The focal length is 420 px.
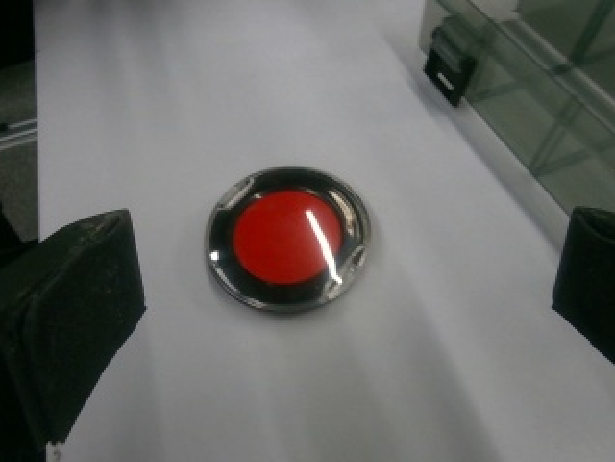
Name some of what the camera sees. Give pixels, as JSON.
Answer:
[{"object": "chrome ring", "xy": [287, 237]}]

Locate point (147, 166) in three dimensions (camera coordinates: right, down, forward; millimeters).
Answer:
(-71, -29, 188)

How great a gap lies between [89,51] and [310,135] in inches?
5.63

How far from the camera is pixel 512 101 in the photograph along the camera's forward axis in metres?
0.165

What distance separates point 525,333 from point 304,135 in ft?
0.397

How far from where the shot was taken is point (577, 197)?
0.502 feet

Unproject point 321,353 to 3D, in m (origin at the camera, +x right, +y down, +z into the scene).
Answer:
(0.005, 0.041, 0.141)

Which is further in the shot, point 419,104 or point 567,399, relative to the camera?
point 419,104

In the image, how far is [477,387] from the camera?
0.132 m

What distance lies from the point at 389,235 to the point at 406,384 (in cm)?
5.5

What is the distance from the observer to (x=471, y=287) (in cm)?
15.0

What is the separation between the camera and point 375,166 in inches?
7.12

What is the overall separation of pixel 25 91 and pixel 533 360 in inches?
54.00

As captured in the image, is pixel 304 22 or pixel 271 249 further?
pixel 304 22

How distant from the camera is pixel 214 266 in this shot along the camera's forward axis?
0.152 m

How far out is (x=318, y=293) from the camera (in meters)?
0.145

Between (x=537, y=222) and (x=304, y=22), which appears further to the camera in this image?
(x=304, y=22)

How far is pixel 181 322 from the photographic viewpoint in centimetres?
14.9
